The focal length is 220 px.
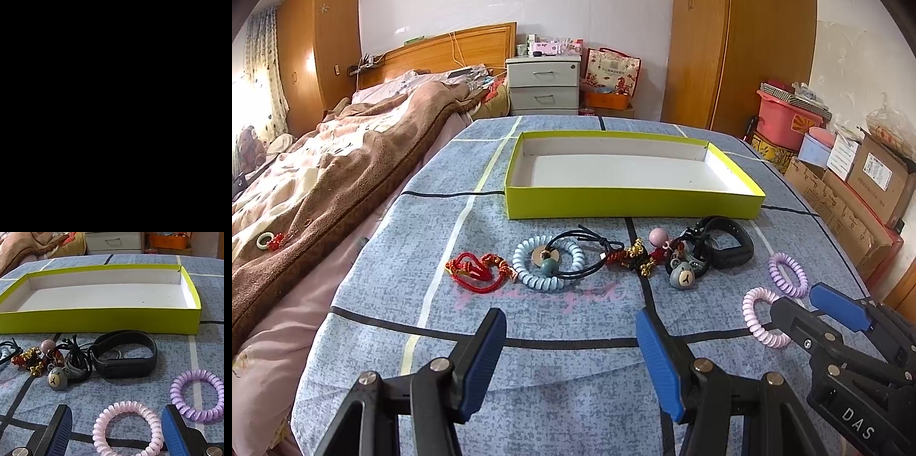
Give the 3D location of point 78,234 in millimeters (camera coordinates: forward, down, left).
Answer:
(1377, -764, 231)

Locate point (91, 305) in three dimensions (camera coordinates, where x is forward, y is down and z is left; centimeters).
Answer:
(30.5, -5.5, 2.9)

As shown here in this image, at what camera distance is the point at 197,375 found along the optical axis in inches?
7.26

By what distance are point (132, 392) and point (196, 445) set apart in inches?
4.16

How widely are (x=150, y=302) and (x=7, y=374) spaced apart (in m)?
0.206

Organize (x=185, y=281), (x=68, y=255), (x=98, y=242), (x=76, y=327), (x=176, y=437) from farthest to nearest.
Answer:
(x=98, y=242)
(x=68, y=255)
(x=185, y=281)
(x=76, y=327)
(x=176, y=437)

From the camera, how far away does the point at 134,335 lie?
226mm

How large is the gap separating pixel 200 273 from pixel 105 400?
32.3 cm

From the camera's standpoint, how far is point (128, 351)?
0.736ft

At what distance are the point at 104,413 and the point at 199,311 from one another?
0.142 metres

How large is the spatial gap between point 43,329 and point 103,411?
0.141 m

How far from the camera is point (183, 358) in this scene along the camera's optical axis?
20.9 cm

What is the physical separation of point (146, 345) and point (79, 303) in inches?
5.32

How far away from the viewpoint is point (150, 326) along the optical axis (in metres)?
0.236

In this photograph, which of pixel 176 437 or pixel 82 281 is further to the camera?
pixel 82 281

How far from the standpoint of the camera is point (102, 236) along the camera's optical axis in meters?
1.357

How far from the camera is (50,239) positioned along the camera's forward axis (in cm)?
130.3

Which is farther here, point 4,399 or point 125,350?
point 125,350

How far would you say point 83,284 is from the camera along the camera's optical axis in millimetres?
368

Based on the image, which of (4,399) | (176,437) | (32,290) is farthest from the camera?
(32,290)

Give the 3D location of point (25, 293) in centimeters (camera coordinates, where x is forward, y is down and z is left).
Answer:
(36.7, -9.3, 15.7)

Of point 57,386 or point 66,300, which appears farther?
point 66,300

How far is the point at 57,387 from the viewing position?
0.617 ft
